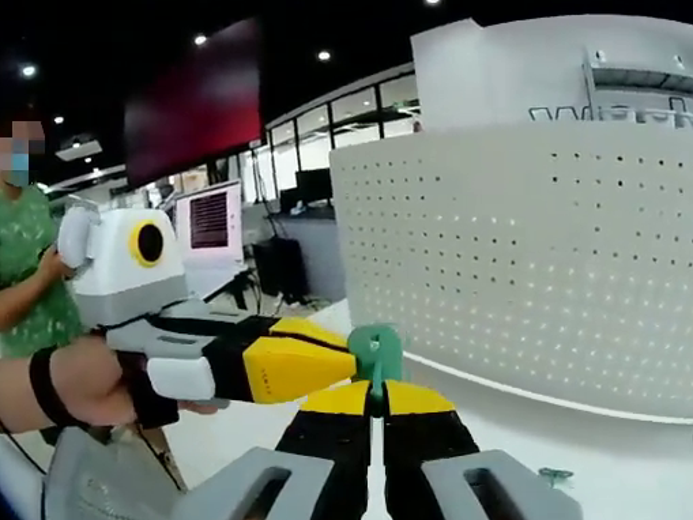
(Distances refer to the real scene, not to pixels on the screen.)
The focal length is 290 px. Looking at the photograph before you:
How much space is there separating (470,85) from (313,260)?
7.158 ft

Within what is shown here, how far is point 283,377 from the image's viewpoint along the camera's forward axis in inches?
4.41

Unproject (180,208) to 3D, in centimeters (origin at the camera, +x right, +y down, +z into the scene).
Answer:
(-57.0, -16.5, 85.4)

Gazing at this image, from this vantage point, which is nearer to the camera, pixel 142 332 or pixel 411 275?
pixel 142 332

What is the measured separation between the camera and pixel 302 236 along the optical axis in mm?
2609

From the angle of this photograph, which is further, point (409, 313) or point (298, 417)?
point (409, 313)

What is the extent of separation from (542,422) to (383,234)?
375mm

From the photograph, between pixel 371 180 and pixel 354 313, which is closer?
pixel 371 180

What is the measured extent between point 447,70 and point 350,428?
2.955 meters

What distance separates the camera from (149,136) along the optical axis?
2.167ft

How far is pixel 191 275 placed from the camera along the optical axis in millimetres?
740

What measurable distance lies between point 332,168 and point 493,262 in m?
0.317

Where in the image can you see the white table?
(618, 497)

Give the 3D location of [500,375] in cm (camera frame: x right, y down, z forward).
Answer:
(22.3, 17.5, 35.9)

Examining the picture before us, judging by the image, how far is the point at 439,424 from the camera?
0.073 m

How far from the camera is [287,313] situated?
8.100ft

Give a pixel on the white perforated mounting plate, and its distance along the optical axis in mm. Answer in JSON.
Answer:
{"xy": [550, 266], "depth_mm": 270}

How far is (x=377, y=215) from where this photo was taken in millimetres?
450

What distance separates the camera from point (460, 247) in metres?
0.356
